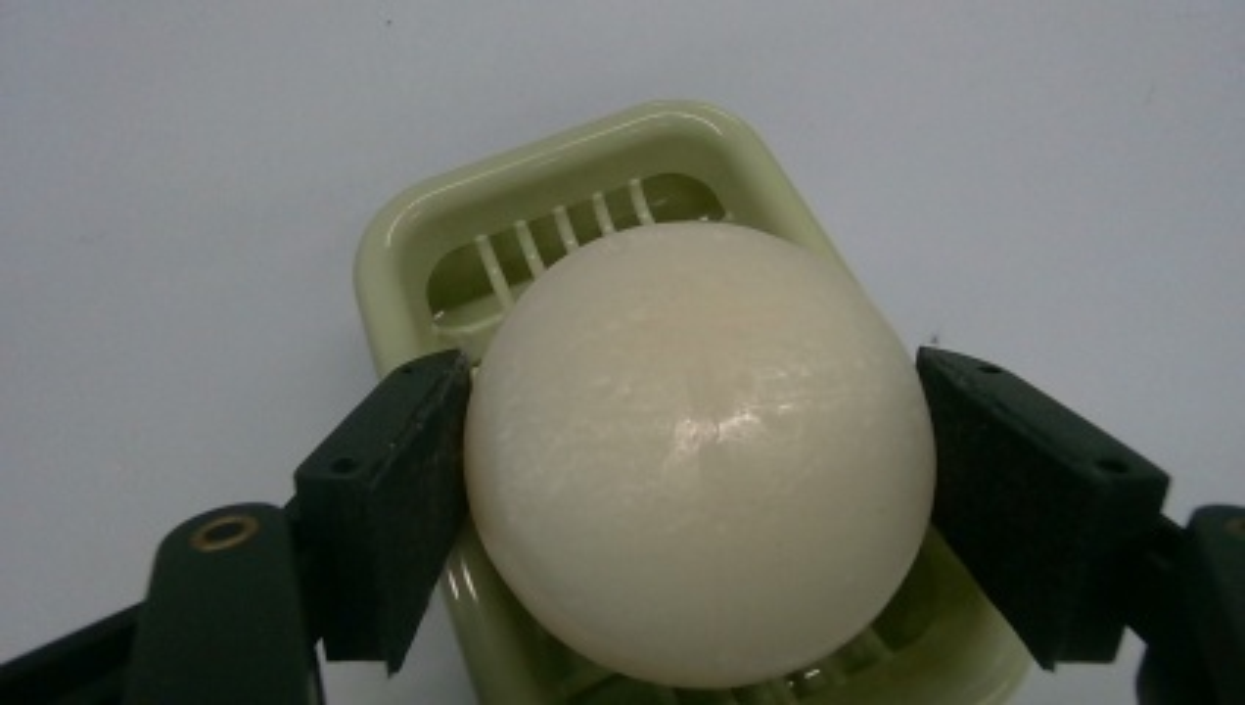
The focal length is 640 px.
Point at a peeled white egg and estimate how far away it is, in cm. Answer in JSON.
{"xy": [703, 436], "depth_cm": 7.4}
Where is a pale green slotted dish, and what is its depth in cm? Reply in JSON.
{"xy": [668, 163], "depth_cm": 13.5}
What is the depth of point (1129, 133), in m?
0.165
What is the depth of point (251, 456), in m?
0.138
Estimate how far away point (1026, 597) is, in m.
0.074
